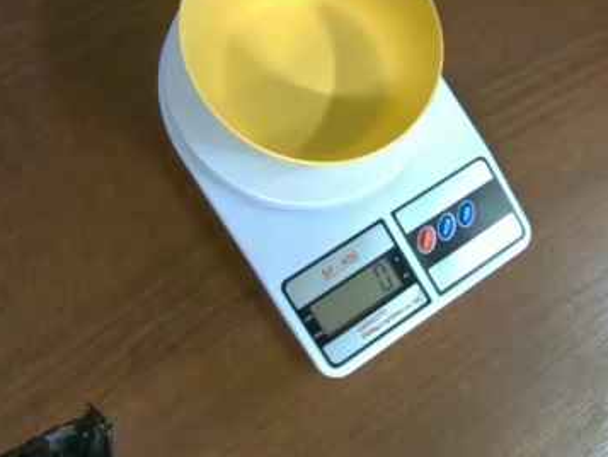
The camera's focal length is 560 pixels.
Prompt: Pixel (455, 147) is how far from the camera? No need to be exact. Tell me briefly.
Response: The z-distance from the camera to pixel (455, 147) is 0.32 metres.

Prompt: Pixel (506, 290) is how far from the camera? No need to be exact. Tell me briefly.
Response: The z-distance from the camera to pixel (506, 290) is 0.33 metres.

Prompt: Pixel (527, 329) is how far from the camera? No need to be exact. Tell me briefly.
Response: The z-distance from the camera to pixel (527, 329) is 0.33 metres.

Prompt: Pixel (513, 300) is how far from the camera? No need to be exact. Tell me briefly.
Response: The z-distance from the camera to pixel (513, 300) is 0.33 metres.

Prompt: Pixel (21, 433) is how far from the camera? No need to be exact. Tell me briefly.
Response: The z-distance from the camera to pixel (21, 433) is 0.30 metres.

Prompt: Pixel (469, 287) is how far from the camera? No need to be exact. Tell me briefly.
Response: The z-distance from the camera to pixel (469, 287) is 0.31 metres.

